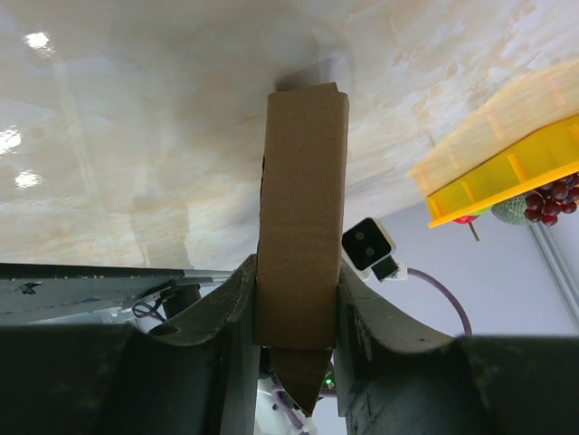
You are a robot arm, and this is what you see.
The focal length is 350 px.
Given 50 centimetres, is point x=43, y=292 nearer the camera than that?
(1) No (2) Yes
2
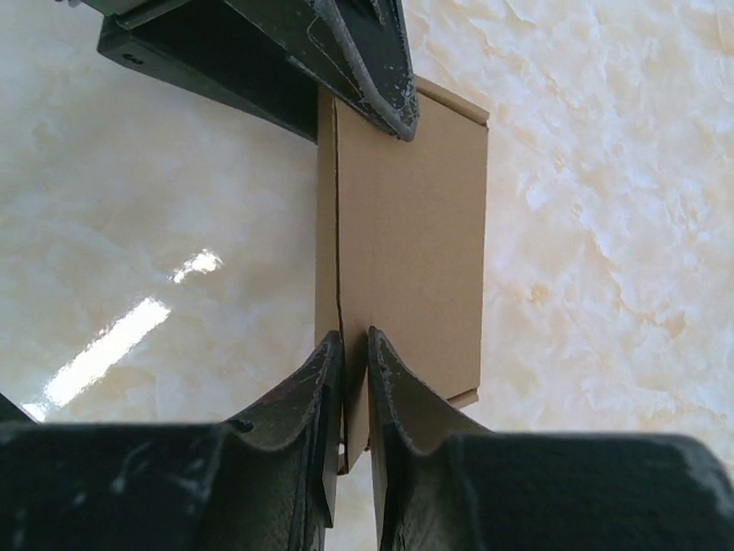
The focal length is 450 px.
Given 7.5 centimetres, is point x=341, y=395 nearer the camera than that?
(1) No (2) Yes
1
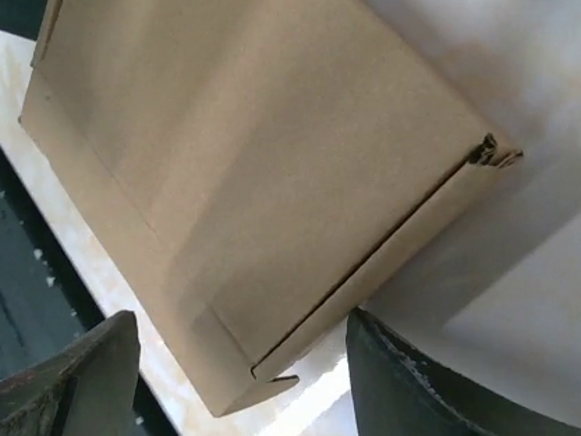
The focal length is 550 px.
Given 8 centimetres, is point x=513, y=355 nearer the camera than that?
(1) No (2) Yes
1
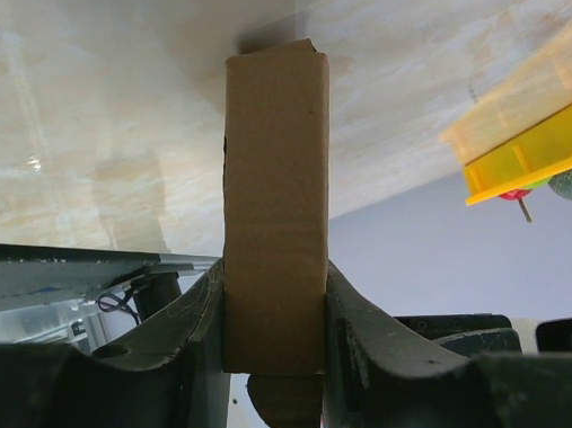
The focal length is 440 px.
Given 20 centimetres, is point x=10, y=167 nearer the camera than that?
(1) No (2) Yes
2
